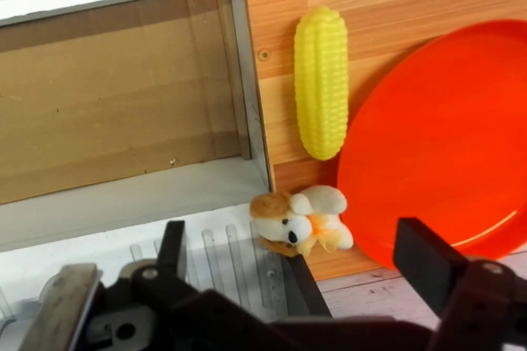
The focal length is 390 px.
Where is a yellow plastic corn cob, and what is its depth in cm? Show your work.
Position in the image: (321, 44)
Opposite edges: (294, 84), (347, 83)
Size in pixels = √((347 - 294)² + (84 - 83)²) = 53 px
Physical size ≈ 3.0 cm
Distance from the camera = focal length × physical size / size in pixels = 390 × 3.0 / 53 = 22.1 cm
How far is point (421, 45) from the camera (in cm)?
25.3
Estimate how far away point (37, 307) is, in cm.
30.1
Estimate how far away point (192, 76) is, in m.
0.34
